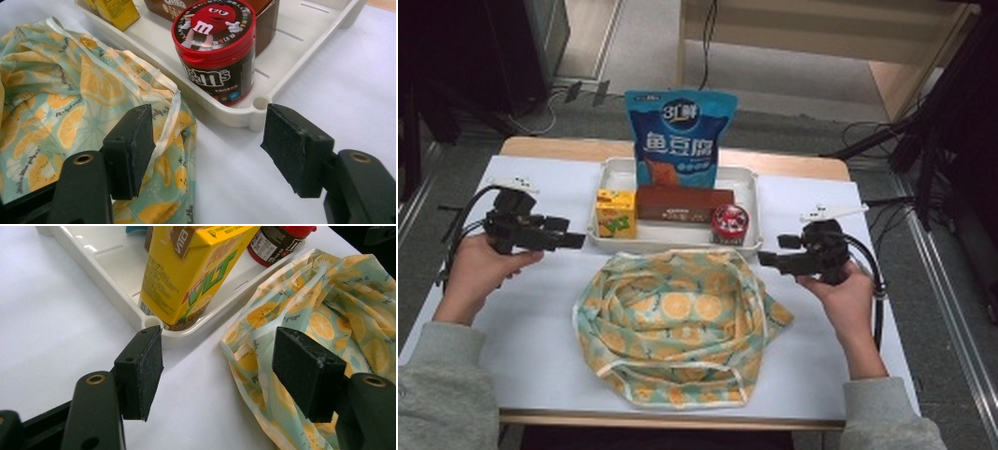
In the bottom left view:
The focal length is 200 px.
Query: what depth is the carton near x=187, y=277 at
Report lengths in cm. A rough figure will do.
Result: 13
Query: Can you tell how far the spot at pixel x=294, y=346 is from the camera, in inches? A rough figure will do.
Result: 3
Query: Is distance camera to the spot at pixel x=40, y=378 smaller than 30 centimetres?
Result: Yes.
